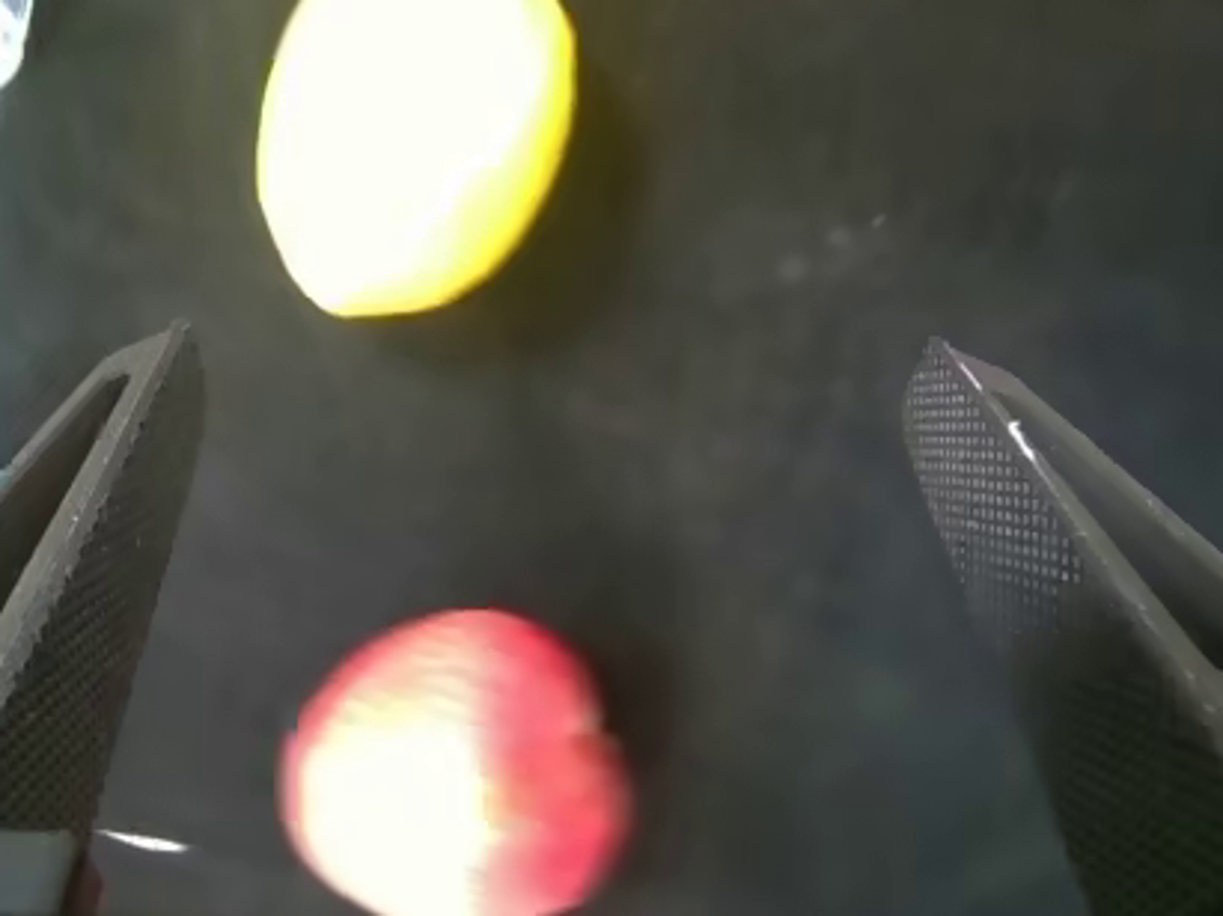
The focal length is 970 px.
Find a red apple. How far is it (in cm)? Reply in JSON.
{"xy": [450, 762], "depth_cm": 19.3}
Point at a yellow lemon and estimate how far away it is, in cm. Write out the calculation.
Pixel: (418, 96)
Edge pixels: (263, 107), (569, 107)
Apparent size = 569 − 263 = 306 px
Real size ≈ 6.4 cm
Distance = focal length × real size / apparent size = 970 × 6.4 / 306 = 20.3 cm
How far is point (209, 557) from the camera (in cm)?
26.2
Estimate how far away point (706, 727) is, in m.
0.244
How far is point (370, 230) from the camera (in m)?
0.198
